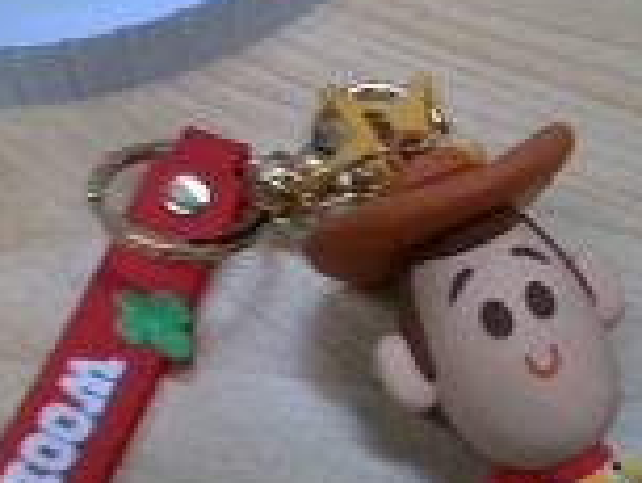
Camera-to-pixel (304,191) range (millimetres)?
The camera is 147 millimetres from pixel (304,191).
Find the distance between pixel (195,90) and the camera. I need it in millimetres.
Estimated at 166 millimetres.
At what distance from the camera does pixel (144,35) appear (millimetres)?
Roughly 157 millimetres.
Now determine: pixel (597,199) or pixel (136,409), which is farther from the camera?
Pixel (597,199) is more distant.
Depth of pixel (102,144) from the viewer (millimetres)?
160 millimetres.
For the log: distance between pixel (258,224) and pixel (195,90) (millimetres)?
I get 34 millimetres.
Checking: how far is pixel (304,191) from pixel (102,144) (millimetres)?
Close to 39 millimetres.
